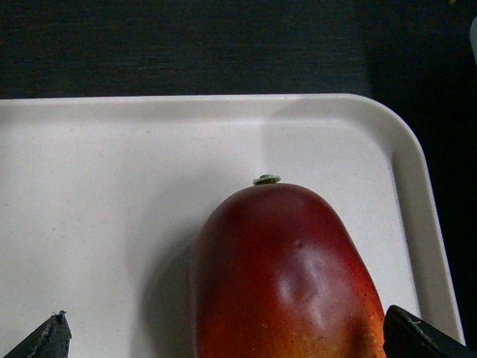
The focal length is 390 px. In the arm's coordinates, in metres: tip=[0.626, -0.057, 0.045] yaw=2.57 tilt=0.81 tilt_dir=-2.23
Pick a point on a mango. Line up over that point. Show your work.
Mango: at (297, 335)
Going straight down, the gripper lands at: (218, 326)
Offset right in the image ~ 0.020 m
Offset up in the image ~ -0.003 m
Image right, in the arm's axes = (cos(yaw), sin(yaw)) = (cos(2.57), sin(2.57)) = (-0.841, 0.541)
Image up, in the arm's axes = (-sin(yaw), cos(yaw)) = (-0.541, -0.841)
Move = offset right * image right + offset up * image up = 0.020 * (-0.841, 0.541) + (-0.003) * (-0.541, -0.841) = (-0.015, 0.013) m
New position = tip + move = (0.626, -0.057) + (-0.015, 0.013) = (0.611, -0.044) m
Length of the move = sqrt((-0.015)**2 + 0.013**2) = 0.01985 m
Lined up before moving (within 0.02 m)? 0.01985 < 0.02, so yes
